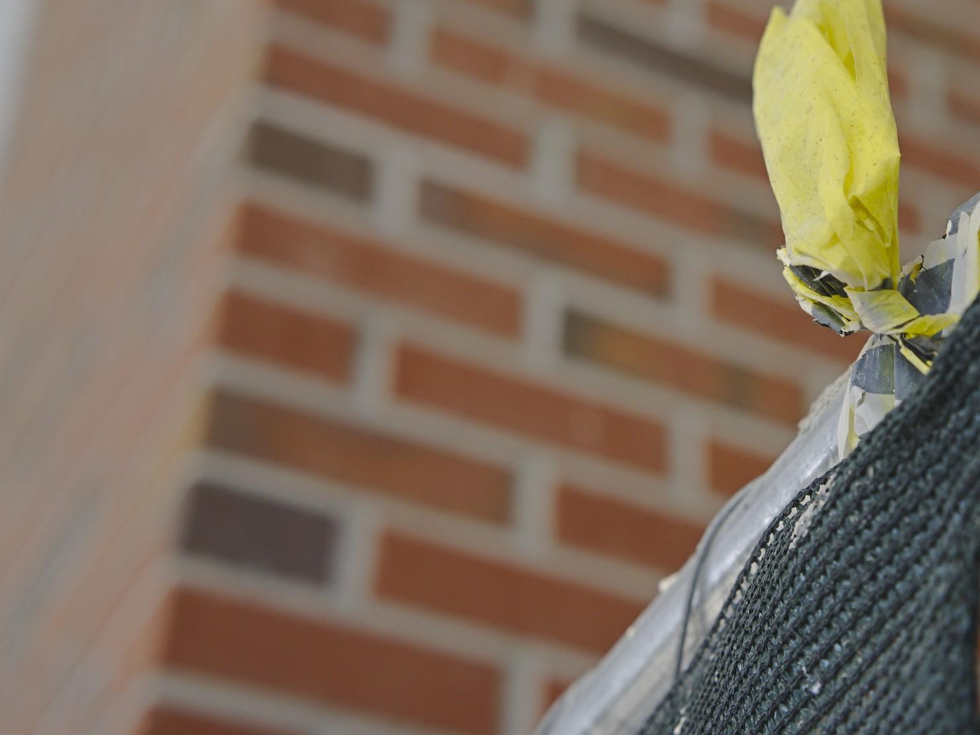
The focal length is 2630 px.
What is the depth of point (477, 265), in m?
1.707
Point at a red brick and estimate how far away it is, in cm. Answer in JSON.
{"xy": [357, 455], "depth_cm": 156.4}
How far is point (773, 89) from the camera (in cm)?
79.0
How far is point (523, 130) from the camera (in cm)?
180.3
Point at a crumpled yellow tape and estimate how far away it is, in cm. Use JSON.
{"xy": [861, 175], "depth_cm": 74.6}
